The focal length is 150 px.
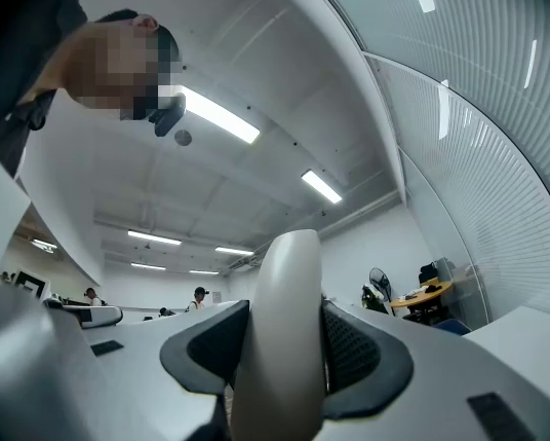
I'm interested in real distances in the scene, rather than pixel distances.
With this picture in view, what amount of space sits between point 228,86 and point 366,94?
5.604 feet

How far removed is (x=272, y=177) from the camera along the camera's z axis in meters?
3.346

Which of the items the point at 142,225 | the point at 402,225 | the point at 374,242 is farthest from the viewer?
the point at 142,225

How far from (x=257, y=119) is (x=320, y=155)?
141.6 centimetres

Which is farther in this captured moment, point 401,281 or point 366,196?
point 366,196

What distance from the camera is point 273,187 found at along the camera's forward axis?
3620 millimetres

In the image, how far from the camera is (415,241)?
263.7 cm

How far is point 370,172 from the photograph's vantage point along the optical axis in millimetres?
3364

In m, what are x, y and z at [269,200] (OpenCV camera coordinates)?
(-0.148, -0.508, 4.026)

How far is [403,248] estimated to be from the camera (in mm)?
2795

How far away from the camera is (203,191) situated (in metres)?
3.349

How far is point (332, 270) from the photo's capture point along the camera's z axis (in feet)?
12.906

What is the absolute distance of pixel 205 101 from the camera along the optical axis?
119.9cm

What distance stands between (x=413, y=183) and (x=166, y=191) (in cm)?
448.2

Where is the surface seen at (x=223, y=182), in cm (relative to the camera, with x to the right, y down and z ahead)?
(-110.8, -81.1, 322.6)

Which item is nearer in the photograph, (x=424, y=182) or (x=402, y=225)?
(x=424, y=182)

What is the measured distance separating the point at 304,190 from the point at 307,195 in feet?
0.815

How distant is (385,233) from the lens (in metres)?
3.167

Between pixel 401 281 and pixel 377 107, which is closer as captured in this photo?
pixel 377 107

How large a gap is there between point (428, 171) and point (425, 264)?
273.0 cm

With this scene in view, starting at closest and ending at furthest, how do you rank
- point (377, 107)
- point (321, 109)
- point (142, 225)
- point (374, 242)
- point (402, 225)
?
1. point (377, 107)
2. point (321, 109)
3. point (402, 225)
4. point (374, 242)
5. point (142, 225)

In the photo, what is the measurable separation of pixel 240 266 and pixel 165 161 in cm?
456.1

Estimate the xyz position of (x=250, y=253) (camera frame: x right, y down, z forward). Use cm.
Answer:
(-72.9, 98.1, 458.3)
